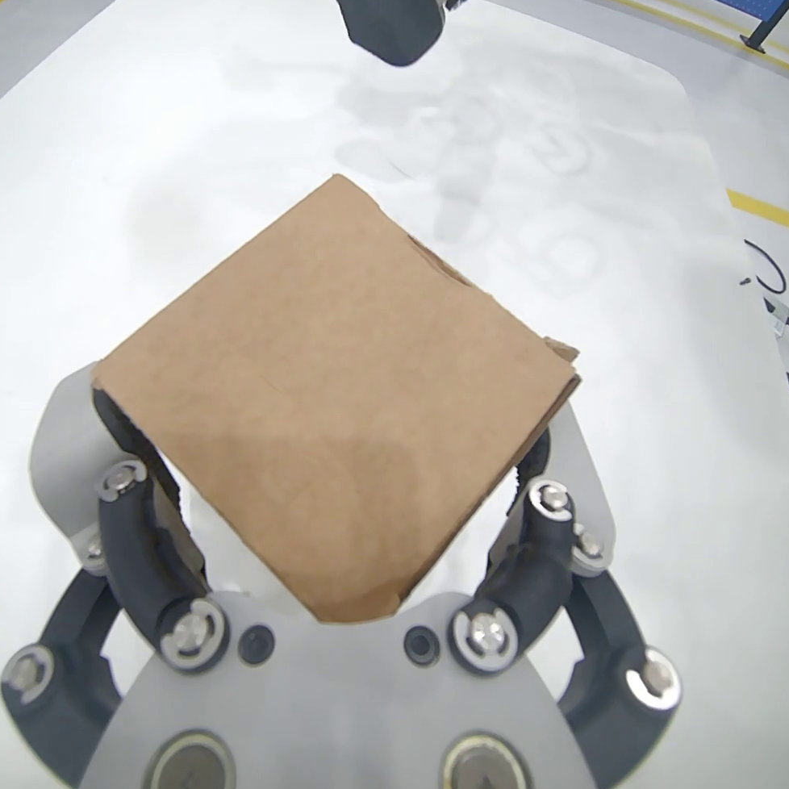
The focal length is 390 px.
Range to the brown carton seen at 337,391 in centimetres?
=> Roughly 8.4 centimeters.
will need to grip the brown carton seen at 337,391, how wide is it
[centimetres]
=> I'd put it at 7.8 centimeters.
